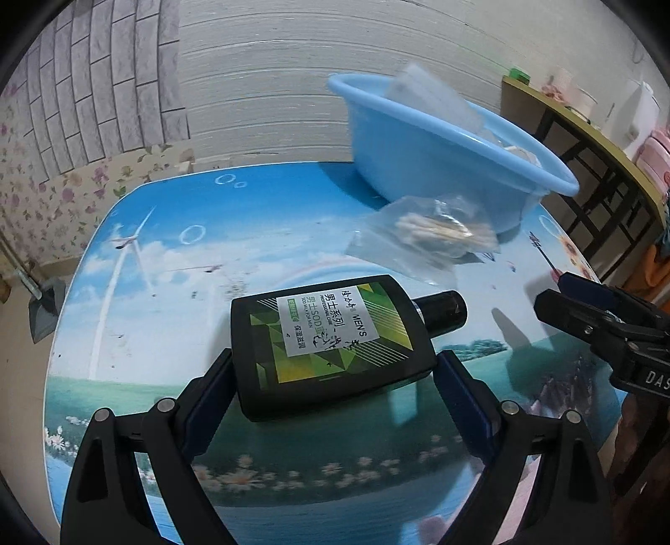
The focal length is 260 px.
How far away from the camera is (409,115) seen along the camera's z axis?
11.6 cm

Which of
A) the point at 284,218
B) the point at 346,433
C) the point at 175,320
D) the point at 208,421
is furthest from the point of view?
the point at 284,218

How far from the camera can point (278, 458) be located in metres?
0.094

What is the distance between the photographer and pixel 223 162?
2.000ft

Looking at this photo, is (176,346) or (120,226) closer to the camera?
(176,346)

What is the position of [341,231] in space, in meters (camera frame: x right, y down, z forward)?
(0.003, -0.036, 0.189)

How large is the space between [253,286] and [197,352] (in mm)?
52

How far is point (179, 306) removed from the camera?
0.443ft

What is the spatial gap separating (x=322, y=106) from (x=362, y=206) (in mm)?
507

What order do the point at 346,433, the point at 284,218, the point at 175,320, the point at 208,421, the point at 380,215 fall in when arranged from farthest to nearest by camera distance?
the point at 284,218 → the point at 380,215 → the point at 175,320 → the point at 346,433 → the point at 208,421

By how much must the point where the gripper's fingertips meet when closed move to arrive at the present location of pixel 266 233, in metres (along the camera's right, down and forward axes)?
(-0.050, -0.069, 0.050)

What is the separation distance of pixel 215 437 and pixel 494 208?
22.1cm

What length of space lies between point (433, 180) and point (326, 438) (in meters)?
0.166

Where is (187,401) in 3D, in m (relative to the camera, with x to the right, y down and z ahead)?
(-0.050, 0.041, 0.069)

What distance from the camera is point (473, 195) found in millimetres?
150

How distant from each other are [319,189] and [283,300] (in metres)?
0.139

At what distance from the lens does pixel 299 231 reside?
0.185 meters

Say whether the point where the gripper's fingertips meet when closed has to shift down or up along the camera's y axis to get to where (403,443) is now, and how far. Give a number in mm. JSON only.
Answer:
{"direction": "down", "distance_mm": 44}

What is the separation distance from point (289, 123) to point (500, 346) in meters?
0.660

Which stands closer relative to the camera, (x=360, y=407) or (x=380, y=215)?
(x=360, y=407)

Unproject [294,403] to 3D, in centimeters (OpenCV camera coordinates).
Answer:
(-1.6, 4.8, 9.1)

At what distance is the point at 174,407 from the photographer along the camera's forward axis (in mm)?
64

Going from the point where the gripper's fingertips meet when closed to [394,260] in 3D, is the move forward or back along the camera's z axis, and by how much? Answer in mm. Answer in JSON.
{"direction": "forward", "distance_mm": 47}

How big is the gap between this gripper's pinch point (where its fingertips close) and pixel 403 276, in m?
0.070

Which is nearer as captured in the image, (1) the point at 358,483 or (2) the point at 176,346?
(1) the point at 358,483

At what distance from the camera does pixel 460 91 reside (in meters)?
0.534

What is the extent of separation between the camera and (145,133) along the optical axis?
0.455 metres
